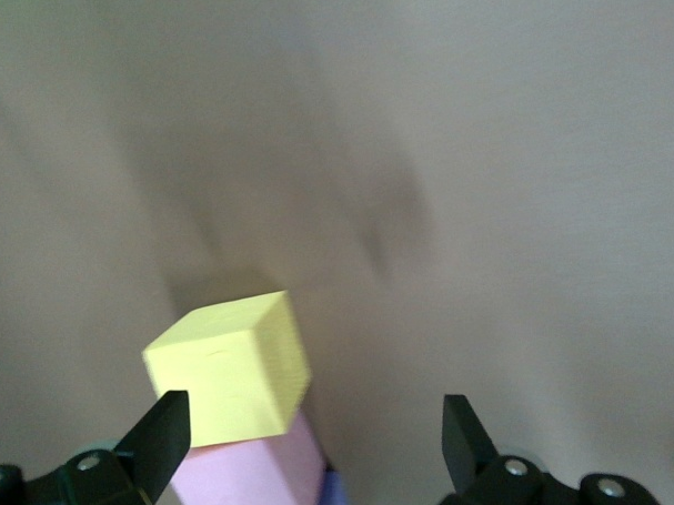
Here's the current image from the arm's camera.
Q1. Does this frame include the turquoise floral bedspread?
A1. no

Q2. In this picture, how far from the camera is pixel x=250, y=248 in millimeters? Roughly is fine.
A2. about 256 millimeters

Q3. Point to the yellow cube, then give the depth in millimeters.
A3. x=232, y=367, 208 millimeters

